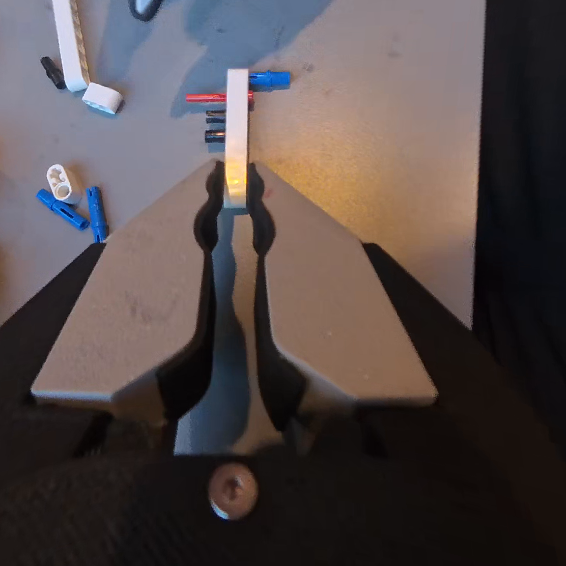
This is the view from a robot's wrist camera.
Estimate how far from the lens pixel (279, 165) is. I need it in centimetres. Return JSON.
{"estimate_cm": 14.9}

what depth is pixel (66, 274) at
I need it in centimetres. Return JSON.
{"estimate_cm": 8.3}

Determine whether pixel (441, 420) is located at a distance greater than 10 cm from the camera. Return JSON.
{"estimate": false}

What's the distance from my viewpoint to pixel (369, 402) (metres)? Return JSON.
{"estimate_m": 0.070}

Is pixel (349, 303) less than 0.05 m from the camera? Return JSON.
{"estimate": false}

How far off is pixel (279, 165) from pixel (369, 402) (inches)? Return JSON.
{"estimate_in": 4.0}

